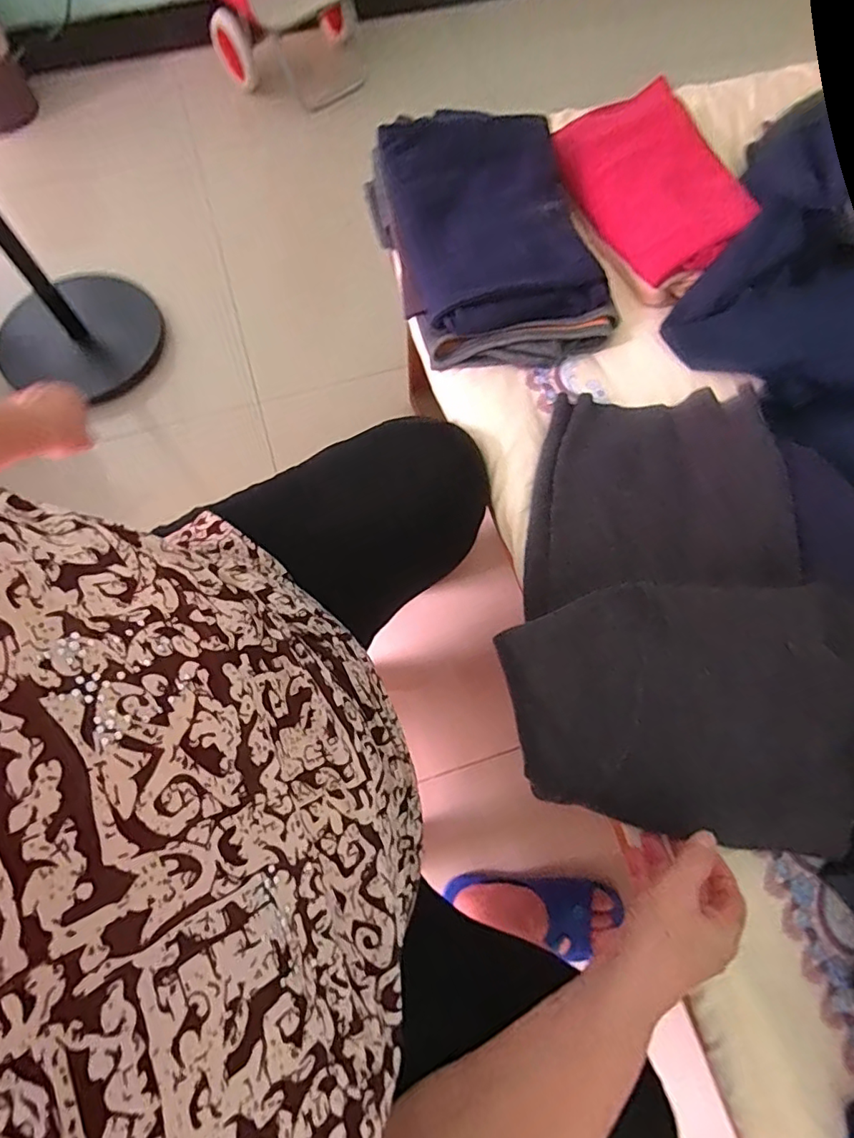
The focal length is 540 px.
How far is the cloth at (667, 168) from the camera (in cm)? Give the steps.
Edge pixels: (589, 111), (706, 269)
Real size ≈ 23.5 cm
Size in pixels = √((706 − 589)² + (269 − 111)²) = 197 px
Distance from the camera = focal length × real size ÷ size in pixels = 540 × 23.5 ÷ 197 = 64.4 cm
